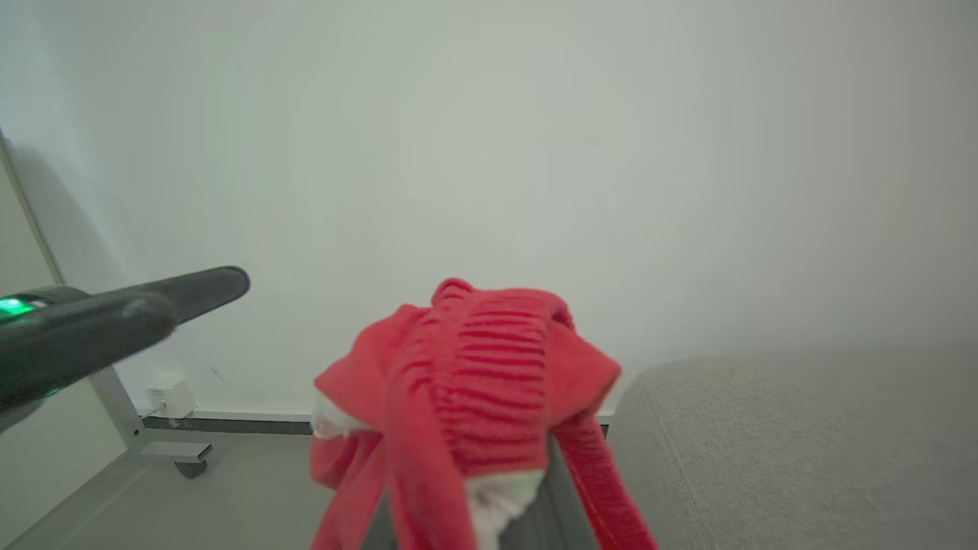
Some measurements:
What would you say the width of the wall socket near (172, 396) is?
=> Roughly 102 mm
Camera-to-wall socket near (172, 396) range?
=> Roughly 881 mm
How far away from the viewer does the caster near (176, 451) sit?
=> Roughly 795 mm
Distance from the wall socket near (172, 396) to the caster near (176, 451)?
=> Roughly 154 mm
